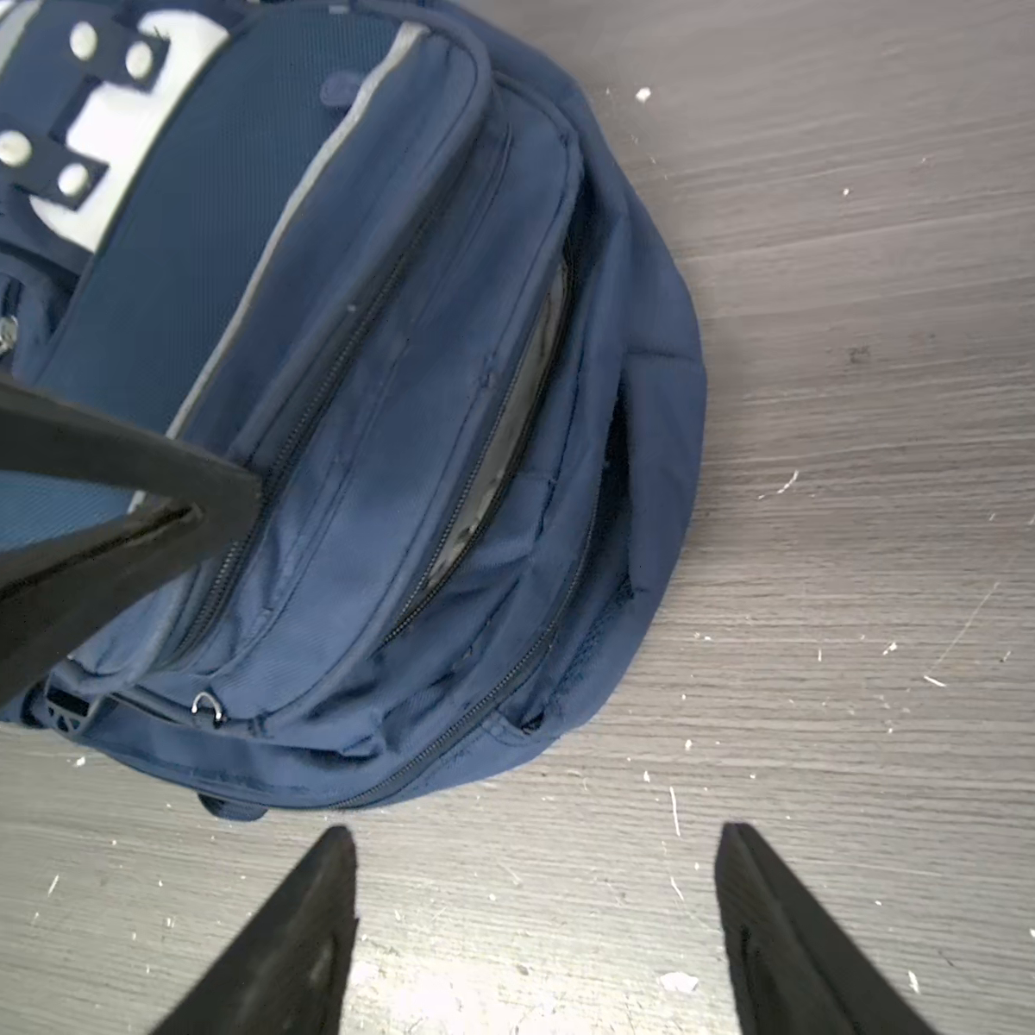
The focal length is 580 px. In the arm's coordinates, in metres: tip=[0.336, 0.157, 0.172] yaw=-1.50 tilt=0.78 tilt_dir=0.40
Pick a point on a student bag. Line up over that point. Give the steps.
Student bag: at (377, 449)
Going straight down, the gripper lands at: (654, 748)
Gap right in the picture ≈ -0.060 m
Gap up in the picture ≈ 0.085 m
Picture right, in the arm's axes = (cos(yaw), sin(yaw)) = (cos(-1.50), sin(-1.50)) = (0.071, -0.997)
Picture up, in the arm's axes = (-sin(yaw), cos(yaw)) = (0.997, 0.071)
Move = gap right * picture right + gap up * picture up = -0.060 * (0.071, -0.997) + 0.085 * (0.997, 0.071) = (0.080, 0.066) m
New position = tip + move = (0.336, 0.157) + (0.080, 0.066) = (0.416, 0.223) m
Distance to move = sqrt(0.080^2 + 0.066^2) = 0.104 m
Already lined up (within 0.02 m)? 0.104 >= 0.02, so no
